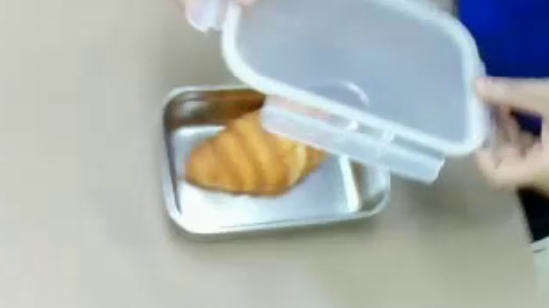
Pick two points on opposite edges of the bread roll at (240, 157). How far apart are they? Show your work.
Physical size ~ 8.0 cm
Opposite edges: (209, 138), (290, 188)
Size in the image = sqrt((290 - 209)**2 + (188 - 138)**2) = 95 px
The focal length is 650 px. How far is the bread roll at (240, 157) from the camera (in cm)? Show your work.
Depth = focal length * physical size / size in the image = 650 * 8.0 / 95 = 54.7 cm
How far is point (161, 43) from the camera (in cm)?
58.4
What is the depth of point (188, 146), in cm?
55.4
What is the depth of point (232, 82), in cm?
59.2
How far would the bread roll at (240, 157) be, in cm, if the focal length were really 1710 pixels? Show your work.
Depth = focal length * physical size / size in the image = 1710 * 8.0 / 95 = 144.0 cm
